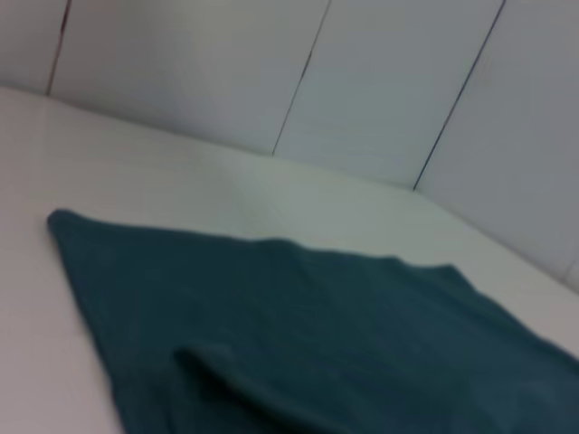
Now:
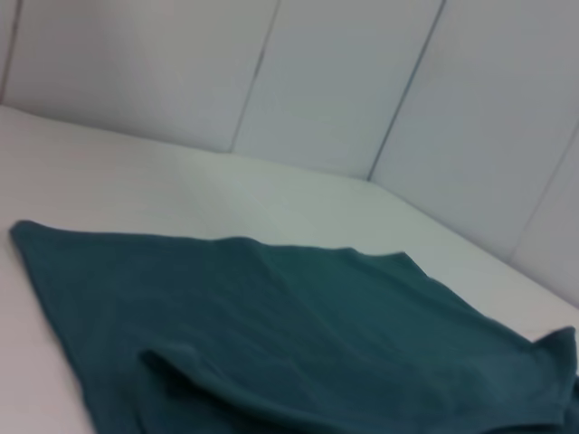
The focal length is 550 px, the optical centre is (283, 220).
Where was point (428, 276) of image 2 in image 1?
[479, 290]
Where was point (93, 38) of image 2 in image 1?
[142, 34]
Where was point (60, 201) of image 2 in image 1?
[100, 193]
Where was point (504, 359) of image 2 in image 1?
[562, 383]
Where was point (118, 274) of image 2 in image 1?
[154, 269]
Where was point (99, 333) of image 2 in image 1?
[133, 328]
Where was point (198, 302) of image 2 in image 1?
[236, 302]
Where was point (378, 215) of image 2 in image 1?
[424, 225]
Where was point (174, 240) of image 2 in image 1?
[213, 238]
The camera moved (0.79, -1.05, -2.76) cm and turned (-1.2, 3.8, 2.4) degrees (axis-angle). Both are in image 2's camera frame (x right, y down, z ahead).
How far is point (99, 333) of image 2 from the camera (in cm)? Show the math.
Match in image 1: (133, 328)
Lens distortion: small
Without the rotation = (133, 328) rotated by (1.2, -3.8, -2.4) degrees = (98, 325)
Parallax in y = 325 - 333 = -8 px, too small to triangulate
Depth by eye ~ 39.5 cm
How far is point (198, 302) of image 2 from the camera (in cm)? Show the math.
Match in image 1: (236, 302)
Lens distortion: small
Without the rotation = (236, 302) rotated by (1.2, -3.8, -2.4) degrees = (202, 294)
Parallax in y = 294 - 302 = -8 px, too small to triangulate
Depth by eye ~ 48.4 cm
